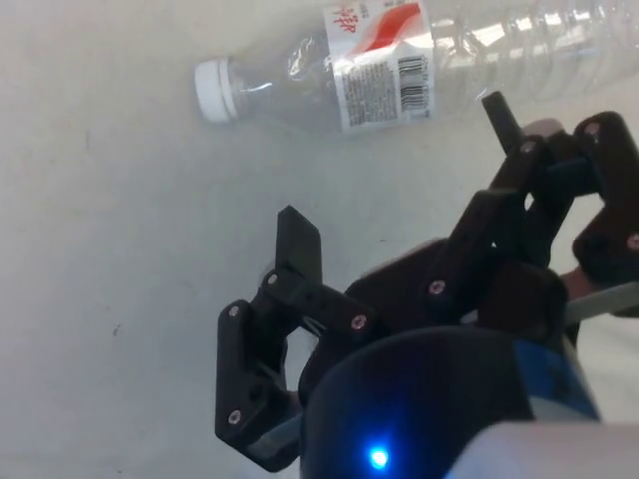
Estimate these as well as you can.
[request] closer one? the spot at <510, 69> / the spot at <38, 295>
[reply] The spot at <510, 69>.
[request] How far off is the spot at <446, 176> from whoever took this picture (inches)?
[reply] Close to 16.0 inches.
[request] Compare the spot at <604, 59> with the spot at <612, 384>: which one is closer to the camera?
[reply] Going with the spot at <604, 59>.
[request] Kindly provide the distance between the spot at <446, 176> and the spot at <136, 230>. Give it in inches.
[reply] ~8.5 inches
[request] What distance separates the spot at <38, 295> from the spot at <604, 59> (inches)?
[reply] About 15.9 inches, straight-line.
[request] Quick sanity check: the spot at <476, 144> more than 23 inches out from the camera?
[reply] No
